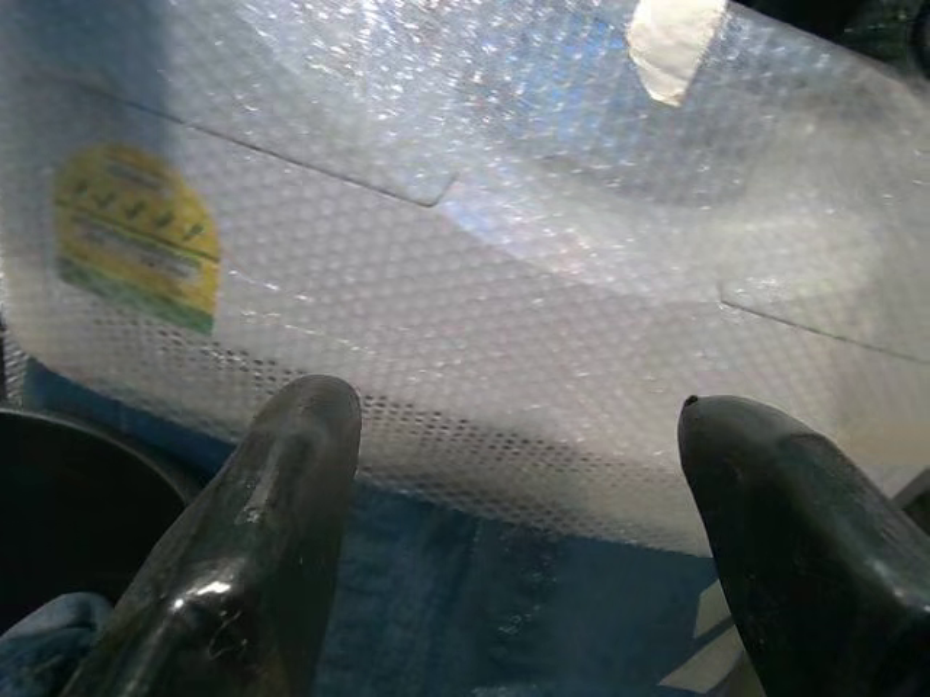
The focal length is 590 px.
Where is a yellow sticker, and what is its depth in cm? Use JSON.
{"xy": [137, 231], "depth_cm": 27.1}
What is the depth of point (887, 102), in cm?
25.2
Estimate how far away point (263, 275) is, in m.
0.276
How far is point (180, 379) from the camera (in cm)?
31.2
